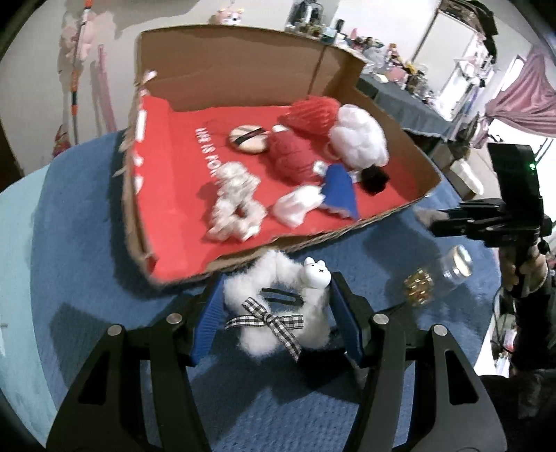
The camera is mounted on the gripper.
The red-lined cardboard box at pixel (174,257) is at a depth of 0.141 m.
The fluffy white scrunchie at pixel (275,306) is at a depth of 0.109 m.
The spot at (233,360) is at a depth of 0.130 m.
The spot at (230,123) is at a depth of 0.277 m.
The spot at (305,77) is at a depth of 0.307 m.
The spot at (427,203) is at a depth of 0.316 m.
